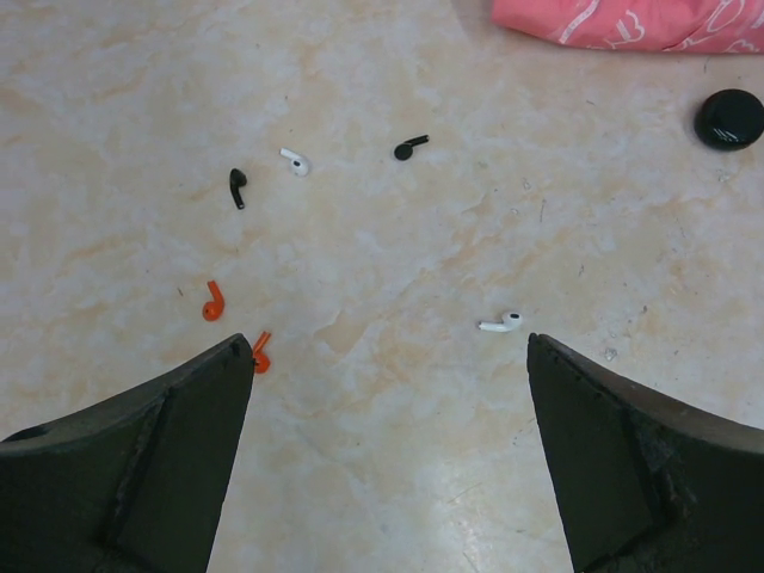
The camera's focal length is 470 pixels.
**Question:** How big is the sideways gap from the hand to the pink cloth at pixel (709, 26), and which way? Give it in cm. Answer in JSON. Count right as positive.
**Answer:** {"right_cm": 23.6}

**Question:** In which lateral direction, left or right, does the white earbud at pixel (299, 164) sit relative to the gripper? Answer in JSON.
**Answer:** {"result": "left"}

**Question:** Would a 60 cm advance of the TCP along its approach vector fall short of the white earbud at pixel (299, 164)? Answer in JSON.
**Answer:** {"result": false}

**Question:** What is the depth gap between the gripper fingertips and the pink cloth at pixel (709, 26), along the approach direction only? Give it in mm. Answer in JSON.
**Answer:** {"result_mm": 292}

